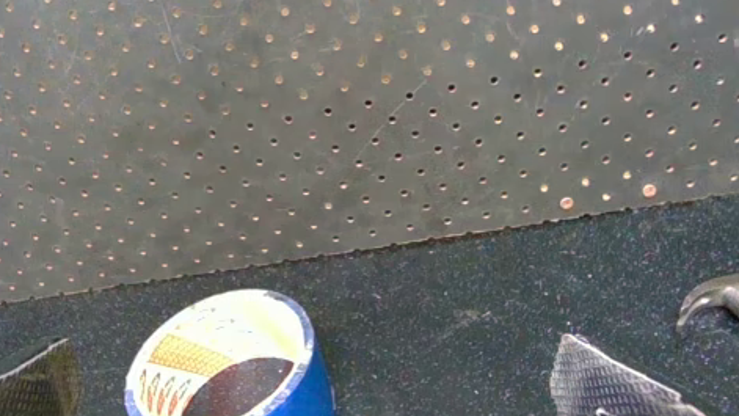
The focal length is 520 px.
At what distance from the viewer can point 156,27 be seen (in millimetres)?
299

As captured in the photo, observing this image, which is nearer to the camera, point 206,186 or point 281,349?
point 281,349

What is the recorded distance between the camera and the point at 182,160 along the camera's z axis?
33.9 cm

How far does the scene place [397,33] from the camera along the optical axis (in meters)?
0.30

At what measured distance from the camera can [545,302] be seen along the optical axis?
0.30 meters

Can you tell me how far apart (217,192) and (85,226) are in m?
0.11

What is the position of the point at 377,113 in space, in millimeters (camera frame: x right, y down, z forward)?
(4, -59, 321)

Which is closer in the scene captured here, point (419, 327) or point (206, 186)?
point (419, 327)

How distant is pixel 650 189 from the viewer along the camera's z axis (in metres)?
0.34

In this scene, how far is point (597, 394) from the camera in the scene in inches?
3.51

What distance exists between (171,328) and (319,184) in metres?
0.13

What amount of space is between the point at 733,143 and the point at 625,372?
0.31 m

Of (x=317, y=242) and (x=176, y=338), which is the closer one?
(x=176, y=338)

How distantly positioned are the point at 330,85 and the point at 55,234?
23.8 cm

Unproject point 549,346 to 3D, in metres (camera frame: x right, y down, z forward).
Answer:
(0.092, 0.071, 0.278)

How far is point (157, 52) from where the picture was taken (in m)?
0.31

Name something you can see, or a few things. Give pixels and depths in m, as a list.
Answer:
- blue tape roll (228,377): 0.291 m
- black pegboard (413,105): 0.319 m

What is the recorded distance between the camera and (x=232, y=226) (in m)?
0.36
